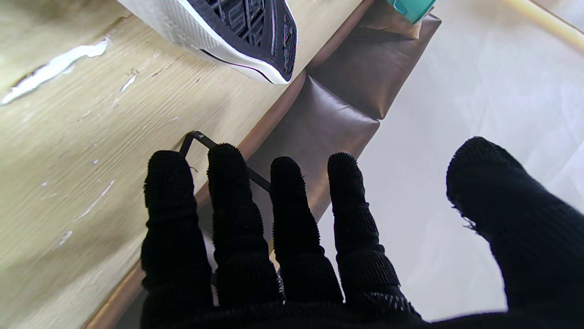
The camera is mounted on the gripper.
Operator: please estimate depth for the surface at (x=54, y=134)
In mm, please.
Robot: roughly 148 millimeters
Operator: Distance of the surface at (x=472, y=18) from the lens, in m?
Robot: roughly 0.640 meters
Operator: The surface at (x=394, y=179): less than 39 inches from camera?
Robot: yes
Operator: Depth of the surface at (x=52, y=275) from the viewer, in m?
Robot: roughly 0.234 meters
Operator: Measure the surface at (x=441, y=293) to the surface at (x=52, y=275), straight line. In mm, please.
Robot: roughly 578 millimeters
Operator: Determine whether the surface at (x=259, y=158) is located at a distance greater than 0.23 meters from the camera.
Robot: yes
